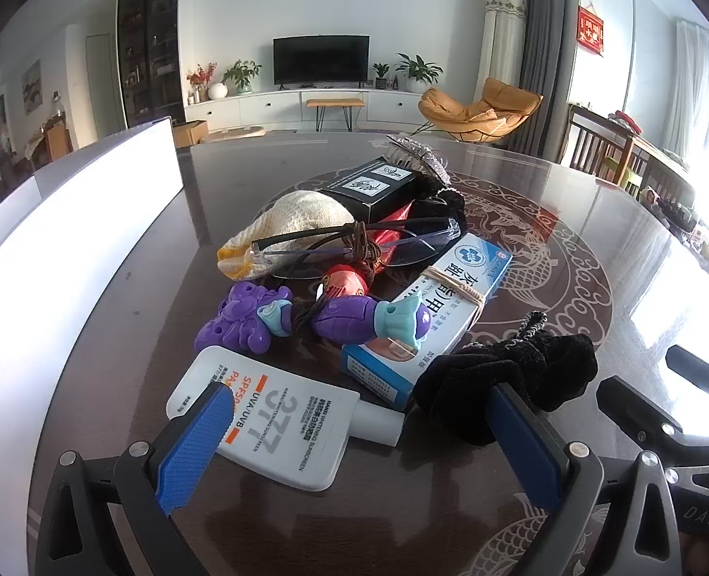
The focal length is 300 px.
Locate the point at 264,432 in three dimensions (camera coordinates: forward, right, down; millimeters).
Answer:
(119, -40, 64)

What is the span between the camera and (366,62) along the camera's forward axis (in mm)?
2169

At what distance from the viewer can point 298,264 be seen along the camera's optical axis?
0.664 ft

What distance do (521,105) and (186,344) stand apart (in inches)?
90.37

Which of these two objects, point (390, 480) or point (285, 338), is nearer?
point (390, 480)

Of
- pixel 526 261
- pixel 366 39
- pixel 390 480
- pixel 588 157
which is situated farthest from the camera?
pixel 366 39

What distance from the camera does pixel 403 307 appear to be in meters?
0.13

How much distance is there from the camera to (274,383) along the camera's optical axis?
0.448 feet

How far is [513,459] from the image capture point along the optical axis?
0.08m

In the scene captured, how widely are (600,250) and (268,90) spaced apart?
10.050 feet

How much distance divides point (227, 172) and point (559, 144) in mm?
2303

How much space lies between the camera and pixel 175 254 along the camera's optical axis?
0.864 ft

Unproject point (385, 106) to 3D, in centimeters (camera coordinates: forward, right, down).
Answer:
(240.6, 27.4, -167.9)

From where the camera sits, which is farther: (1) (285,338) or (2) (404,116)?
(2) (404,116)

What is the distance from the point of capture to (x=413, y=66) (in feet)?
6.96

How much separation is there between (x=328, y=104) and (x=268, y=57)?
2.919ft

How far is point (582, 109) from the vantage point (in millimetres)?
1379

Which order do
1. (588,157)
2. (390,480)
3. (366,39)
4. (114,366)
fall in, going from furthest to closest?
(366,39) > (588,157) > (114,366) > (390,480)

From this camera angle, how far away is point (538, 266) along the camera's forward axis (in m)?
0.25

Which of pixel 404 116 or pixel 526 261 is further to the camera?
pixel 404 116

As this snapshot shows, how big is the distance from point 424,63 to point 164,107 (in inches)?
106.00

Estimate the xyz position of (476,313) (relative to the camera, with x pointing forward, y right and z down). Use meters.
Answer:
(0.179, 0.077, 0.016)

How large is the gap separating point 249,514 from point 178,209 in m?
0.36
